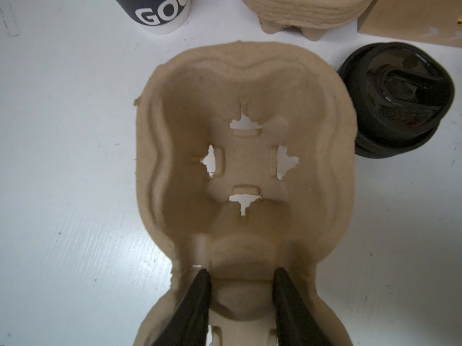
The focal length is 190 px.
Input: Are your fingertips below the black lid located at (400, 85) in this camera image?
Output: Yes.
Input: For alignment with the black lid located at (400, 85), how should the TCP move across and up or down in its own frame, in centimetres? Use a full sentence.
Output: In the tool frame, pointing the fingers straight at the black lid located at (400, 85) calls for a shift of 12.5 centimetres to the right and 7.6 centimetres up.
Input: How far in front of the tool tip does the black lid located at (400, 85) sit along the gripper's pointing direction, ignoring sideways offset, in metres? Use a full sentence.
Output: The fingertips would come level with the black lid located at (400, 85) after a forward move of 0.102 metres.
